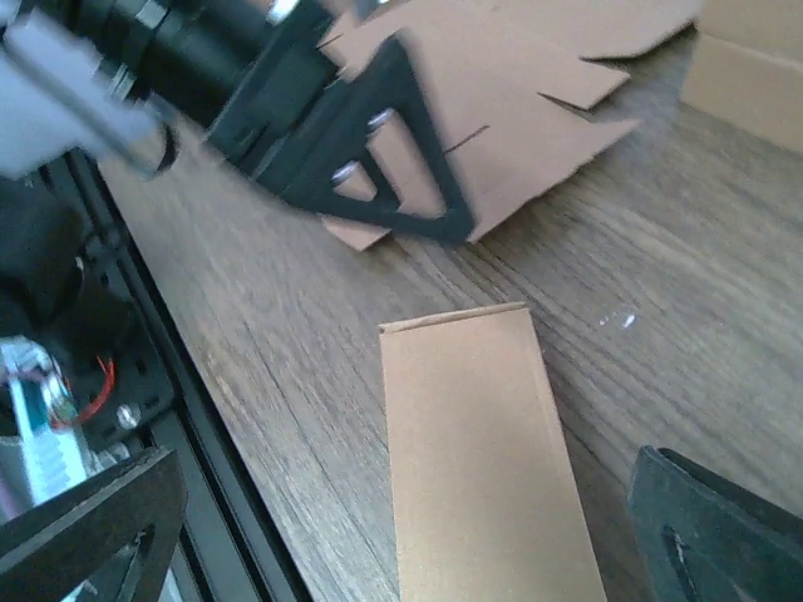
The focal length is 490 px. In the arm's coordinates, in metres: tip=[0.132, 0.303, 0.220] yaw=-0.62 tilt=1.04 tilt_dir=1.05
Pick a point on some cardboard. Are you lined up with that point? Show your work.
Cardboard: pixel (492, 527)
Going straight down, the gripper lands at: (466, 565)
Offset right in the picture ≈ 0.013 m
Offset up in the picture ≈ 0.016 m
Picture right, in the arm's axes = (cos(yaw), sin(yaw)) = (cos(-0.62), sin(-0.62)) = (0.814, -0.581)
Picture up, in the arm's axes = (-sin(yaw), cos(yaw)) = (0.581, 0.814)
Move = offset right × picture right + offset up × picture up = 0.013 × (0.814, -0.581) + 0.016 × (0.581, 0.814) = (0.020, 0.005) m
New position = tip + move = (0.132, 0.303) + (0.020, 0.005) = (0.152, 0.308) m
Distance to move = √(0.020² + 0.005²) = 0.021 m
Lined up (within 0.02 m)? 0.021 ≥ 0.02, so no
